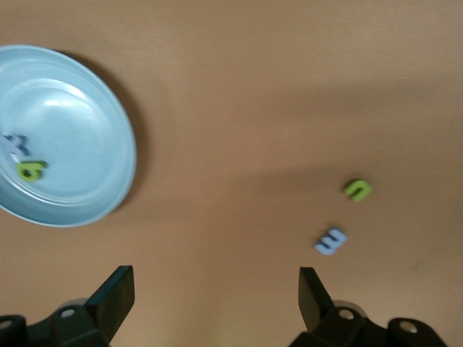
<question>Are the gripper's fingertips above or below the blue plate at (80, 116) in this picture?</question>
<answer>In the picture, the gripper's fingertips are below the blue plate at (80, 116).</answer>
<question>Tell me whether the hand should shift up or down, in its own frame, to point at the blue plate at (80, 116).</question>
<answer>Move the gripper up.</answer>
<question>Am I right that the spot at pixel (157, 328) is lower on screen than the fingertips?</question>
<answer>Yes.</answer>
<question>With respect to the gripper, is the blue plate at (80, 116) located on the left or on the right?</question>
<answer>I'm going with left.</answer>
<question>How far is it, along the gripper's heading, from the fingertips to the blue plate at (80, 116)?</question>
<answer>15.9 centimeters along the approach axis.</answer>
